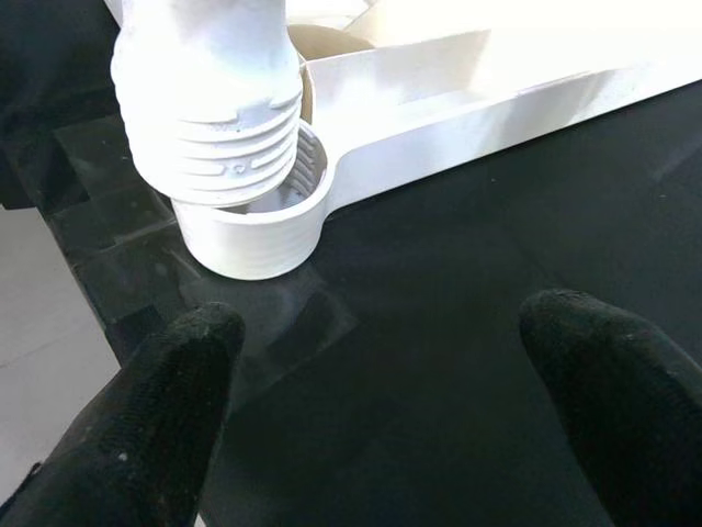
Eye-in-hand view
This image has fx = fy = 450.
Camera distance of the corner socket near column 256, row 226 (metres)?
0.191
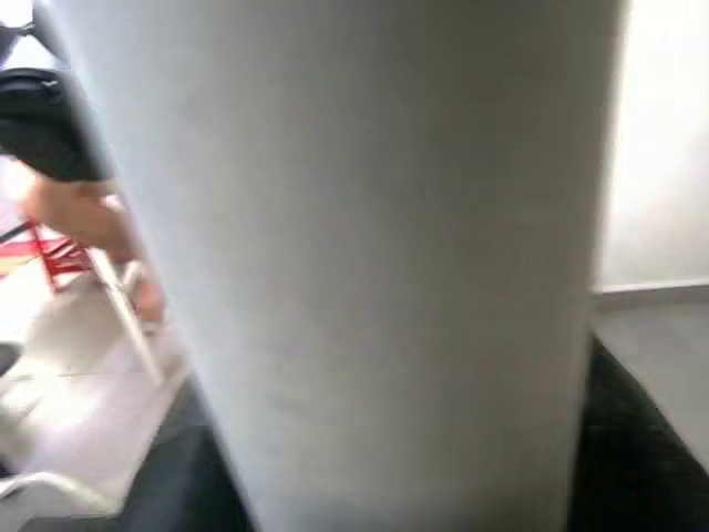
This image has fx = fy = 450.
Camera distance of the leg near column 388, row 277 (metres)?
0.049
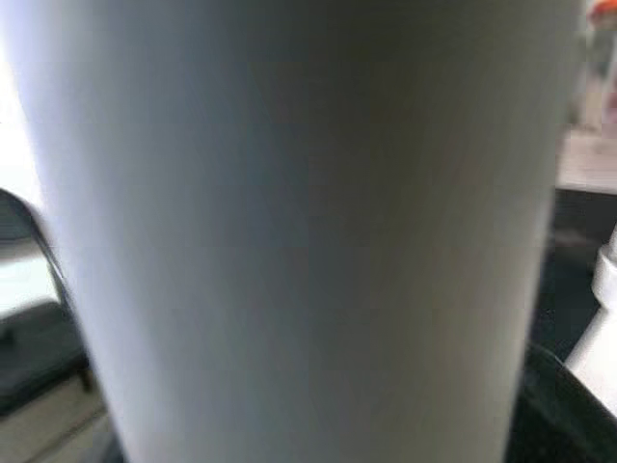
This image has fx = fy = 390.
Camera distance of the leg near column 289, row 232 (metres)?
0.047
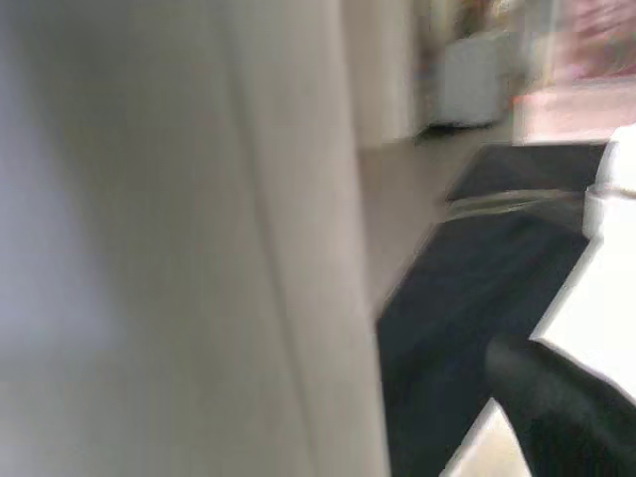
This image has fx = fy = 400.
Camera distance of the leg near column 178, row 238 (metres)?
0.145
